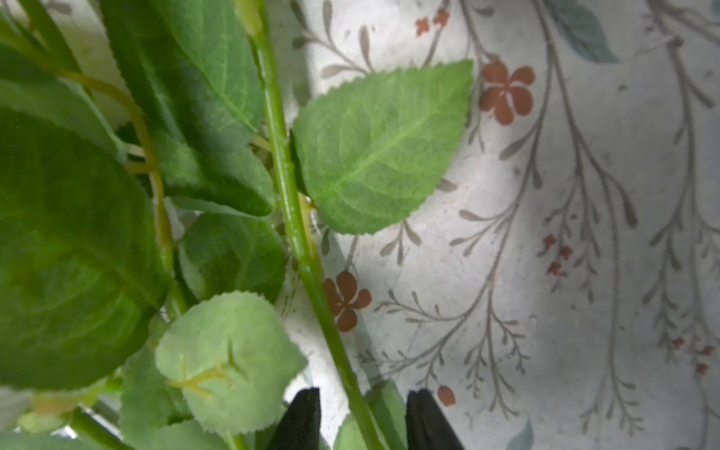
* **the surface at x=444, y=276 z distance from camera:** 103 mm
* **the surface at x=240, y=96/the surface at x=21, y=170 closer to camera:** the surface at x=21, y=170
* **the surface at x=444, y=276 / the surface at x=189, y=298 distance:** 74 mm
